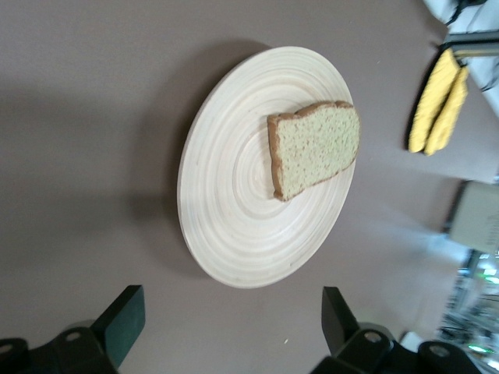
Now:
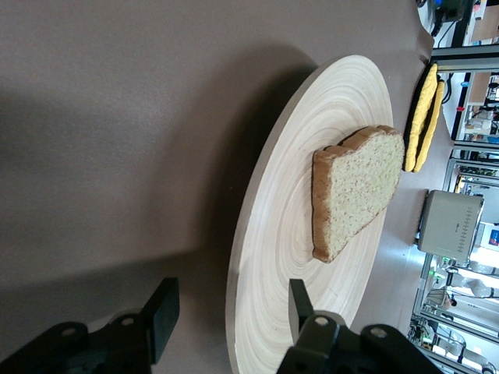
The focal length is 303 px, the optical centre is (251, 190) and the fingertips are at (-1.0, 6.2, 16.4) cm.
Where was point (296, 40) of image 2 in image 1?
[255, 35]
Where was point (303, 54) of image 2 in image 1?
[262, 46]
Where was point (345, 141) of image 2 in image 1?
[300, 110]
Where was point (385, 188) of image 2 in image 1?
[343, 152]
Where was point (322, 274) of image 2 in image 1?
[284, 213]
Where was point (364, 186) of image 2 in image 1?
[318, 147]
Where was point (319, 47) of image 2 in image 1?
[281, 39]
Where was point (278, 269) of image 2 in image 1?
[236, 196]
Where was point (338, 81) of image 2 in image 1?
[279, 64]
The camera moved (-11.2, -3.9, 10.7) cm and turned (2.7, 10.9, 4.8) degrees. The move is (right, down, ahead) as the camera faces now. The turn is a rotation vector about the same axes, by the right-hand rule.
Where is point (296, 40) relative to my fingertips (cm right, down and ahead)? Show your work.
Match in image 1: (255, 35)
Lens distortion: small
Corrected for the turn = (255, 35) rotated by (-2.7, -10.9, -4.8) degrees = (185, 52)
Shift in x = 185 − 296 = -111 px
Pixels from centre = 185 − 251 = -66 px
Depth = (focal length × move right − pixels from centre × move ahead) / shift = (303 × (-11.2) − (-66) × 10.7) / (-111) = (-3393.6 − (-706.2)) / (-111) = -2687.4 / (-111) = 24.2 cm
Right of the camera ≈ 3.6 cm
Down from the camera ≈ -12.2 cm
From the fingertips = (right, down, depth) − fingertips = (3.6, -12.2, 24.2) − (-1.0, 6.2, 16.4) = (4.6, -18.4, 7.8) cm
Would the fingertips close on that exact spot? no
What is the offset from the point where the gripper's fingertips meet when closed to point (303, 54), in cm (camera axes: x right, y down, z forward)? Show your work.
Match in image 1: (262, 46)
Lens distortion: small
Corrected for the turn = (262, 46) rotated by (-2.7, -10.9, -4.8) degrees = (193, 63)
Shift in x = 193 − 303 = -110 px
Pixels from centre = 193 − 251 = -58 px
Depth = (focal length × move right − pixels from centre × move ahead) / shift = (303 × (-11.2) − (-58) × 10.7) / (-110) = (-3393.6 − (-620.6)) / (-110) = -2773 / (-110) = 25.2 cm
Right of the camera = (x − centre x) × depth / focal length = (303 − 251) × 25.2 / 303 = 4.3 cm
Down from the camera = (y − centre y) × depth / focal length = (54 − 190) × 25.2 / 303 = -11.3 cm
From the fingertips = (right, down, depth) − fingertips = (4.3, -11.3, 25.2) − (-1.0, 6.2, 16.4) = (5.3, -17.5, 8.8) cm
Would the fingertips close on that exact spot? no
